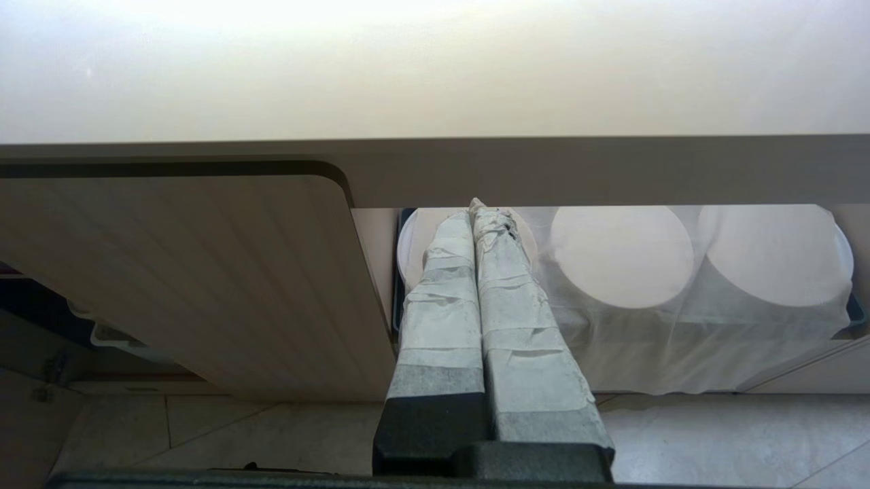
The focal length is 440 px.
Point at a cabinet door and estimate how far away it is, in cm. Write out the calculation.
Location: (204, 272)
Opposite edges: (41, 283), (372, 283)
Size in the image = 372 - 41 = 331 px
Real size ~ 39.7 cm
Depth = focal length * real size / size in the image = 440 * 39.7 / 331 = 52.8 cm
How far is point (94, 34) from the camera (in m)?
0.39
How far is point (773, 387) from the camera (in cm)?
100.3
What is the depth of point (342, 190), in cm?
37.1
